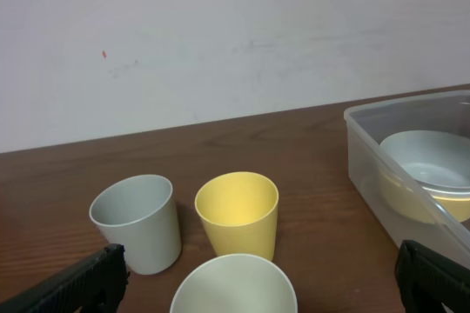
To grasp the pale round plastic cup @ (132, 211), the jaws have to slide left.
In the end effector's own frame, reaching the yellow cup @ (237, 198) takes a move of 1.9 centimeters left, 9.9 centimeters down and 17.9 centimeters forward.
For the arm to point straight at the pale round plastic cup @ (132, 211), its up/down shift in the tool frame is 11.6 centimeters down.
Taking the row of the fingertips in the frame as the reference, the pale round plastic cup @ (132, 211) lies above it.
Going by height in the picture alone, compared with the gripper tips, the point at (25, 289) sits lower.
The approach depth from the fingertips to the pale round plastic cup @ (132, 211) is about 17.8 centimeters.
